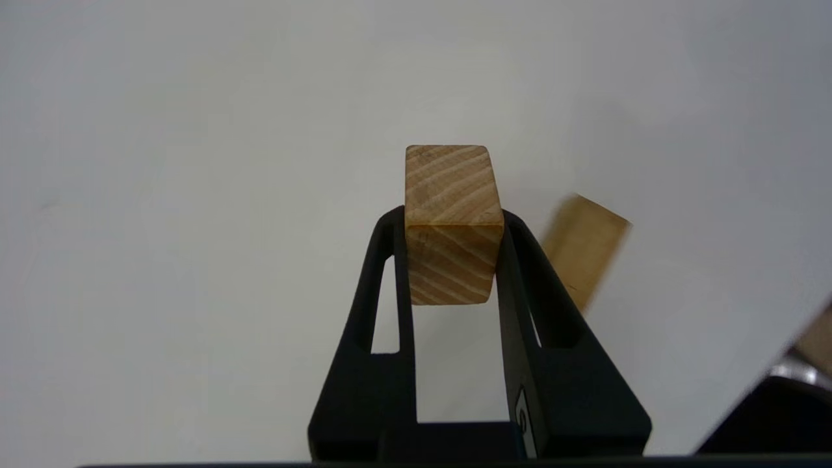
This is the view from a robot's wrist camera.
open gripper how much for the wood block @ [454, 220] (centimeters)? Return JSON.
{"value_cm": 2.4}
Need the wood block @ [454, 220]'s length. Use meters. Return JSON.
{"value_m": 0.047}
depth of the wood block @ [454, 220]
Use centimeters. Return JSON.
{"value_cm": 10.5}
